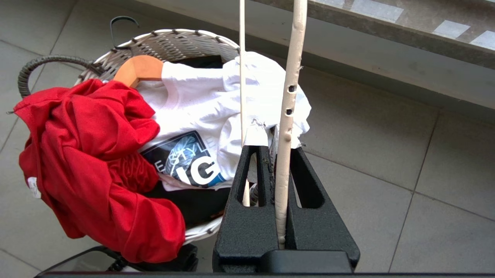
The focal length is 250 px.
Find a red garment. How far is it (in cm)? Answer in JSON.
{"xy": [90, 124], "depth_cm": 33.1}
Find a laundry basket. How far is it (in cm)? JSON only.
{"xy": [174, 44], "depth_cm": 43.8}
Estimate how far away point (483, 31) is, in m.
0.416
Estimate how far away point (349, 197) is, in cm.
66.0
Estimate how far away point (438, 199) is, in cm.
63.4
